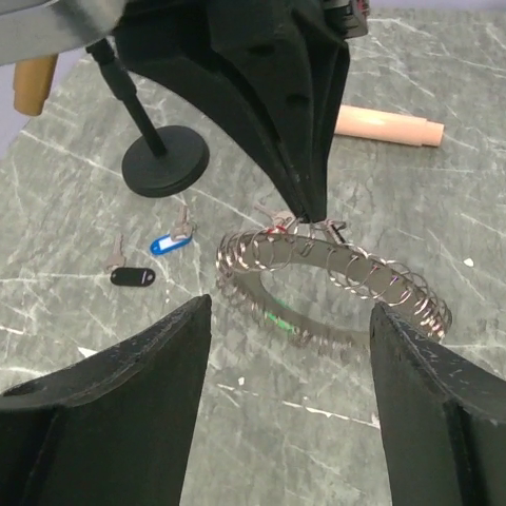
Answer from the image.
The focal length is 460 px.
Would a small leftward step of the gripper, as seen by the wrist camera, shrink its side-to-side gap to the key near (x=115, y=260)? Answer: yes
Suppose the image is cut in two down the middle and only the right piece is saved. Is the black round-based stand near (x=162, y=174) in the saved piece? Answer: no
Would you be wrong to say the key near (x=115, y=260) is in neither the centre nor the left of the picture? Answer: yes
